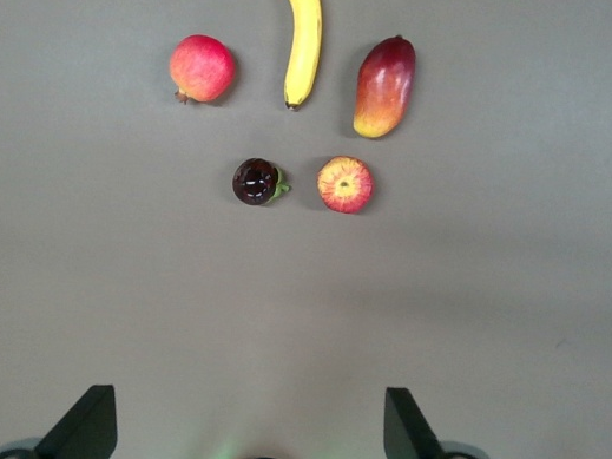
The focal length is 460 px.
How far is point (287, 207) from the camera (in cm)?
64.1
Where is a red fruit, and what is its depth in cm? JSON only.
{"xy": [202, 67], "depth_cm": 55.1}
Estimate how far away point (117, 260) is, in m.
0.681
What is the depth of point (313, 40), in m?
0.559
